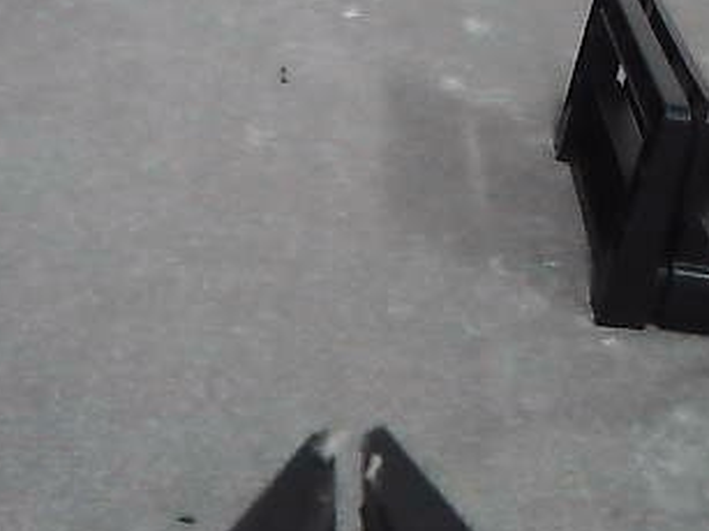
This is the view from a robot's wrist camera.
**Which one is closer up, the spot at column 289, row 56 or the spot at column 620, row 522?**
Looks like the spot at column 620, row 522.

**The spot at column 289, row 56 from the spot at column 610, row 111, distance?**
I get 16.2 centimetres.

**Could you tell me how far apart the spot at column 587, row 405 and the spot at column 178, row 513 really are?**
approx 12.3 centimetres

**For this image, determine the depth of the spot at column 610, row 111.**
Close to 38.0 centimetres.

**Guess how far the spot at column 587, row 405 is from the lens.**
Around 30.9 centimetres.

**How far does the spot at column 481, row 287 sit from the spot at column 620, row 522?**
They're about 9.9 centimetres apart.

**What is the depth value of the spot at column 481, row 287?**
Somewhere near 35.0 centimetres.

